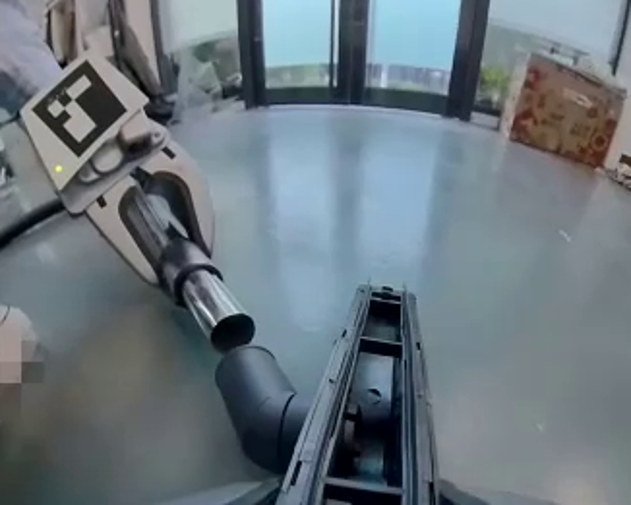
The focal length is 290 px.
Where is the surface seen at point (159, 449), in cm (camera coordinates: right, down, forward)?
(-10.3, 11.6, 14.8)

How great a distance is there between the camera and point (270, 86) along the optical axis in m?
2.371

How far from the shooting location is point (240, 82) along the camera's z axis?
241.2 cm

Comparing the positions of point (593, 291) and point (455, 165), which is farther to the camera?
point (455, 165)

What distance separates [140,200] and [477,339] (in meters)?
0.327

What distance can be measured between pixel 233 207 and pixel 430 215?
294 mm

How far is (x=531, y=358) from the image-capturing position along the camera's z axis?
184mm

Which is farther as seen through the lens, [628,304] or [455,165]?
[455,165]

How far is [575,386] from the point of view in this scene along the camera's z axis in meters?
0.157

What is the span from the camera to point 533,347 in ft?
0.640

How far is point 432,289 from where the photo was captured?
0.875 feet

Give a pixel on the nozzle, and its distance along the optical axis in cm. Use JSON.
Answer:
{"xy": [213, 306], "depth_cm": 20.6}

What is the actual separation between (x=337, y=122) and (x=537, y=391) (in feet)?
4.263

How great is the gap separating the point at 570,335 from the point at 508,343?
0.249 ft

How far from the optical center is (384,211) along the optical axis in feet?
1.409

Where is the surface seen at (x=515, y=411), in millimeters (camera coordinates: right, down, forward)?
(134, 100, 147)

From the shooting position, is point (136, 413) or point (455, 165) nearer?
point (136, 413)

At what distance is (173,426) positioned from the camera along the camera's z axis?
0.162 meters
